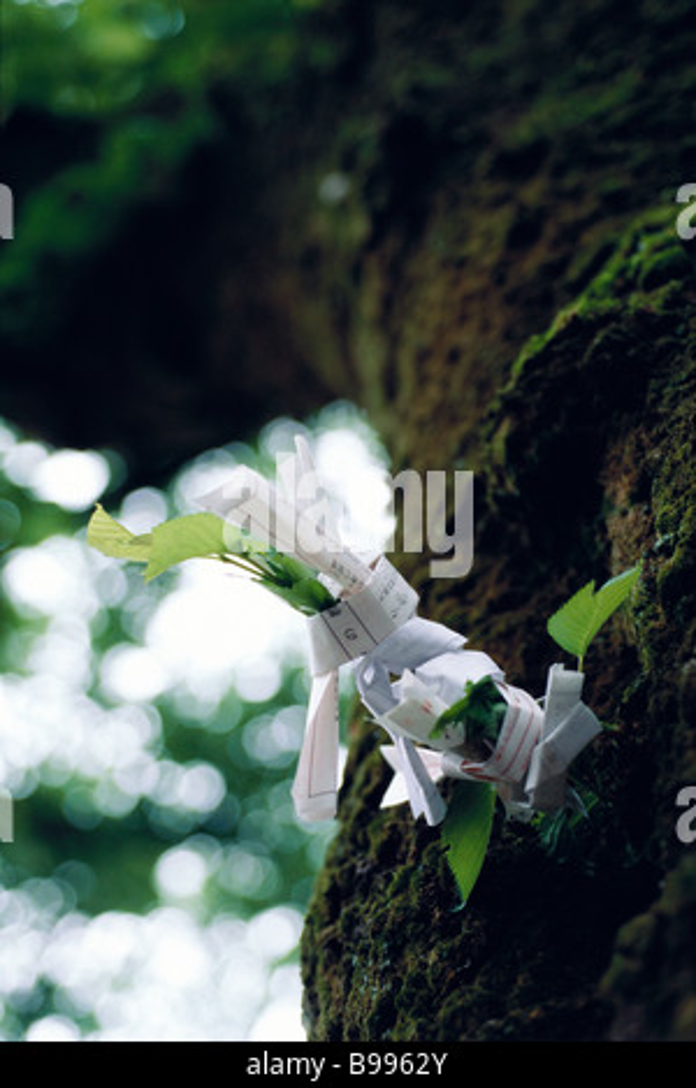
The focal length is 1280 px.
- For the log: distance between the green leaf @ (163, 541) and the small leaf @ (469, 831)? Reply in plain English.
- The distance is about 11 cm.
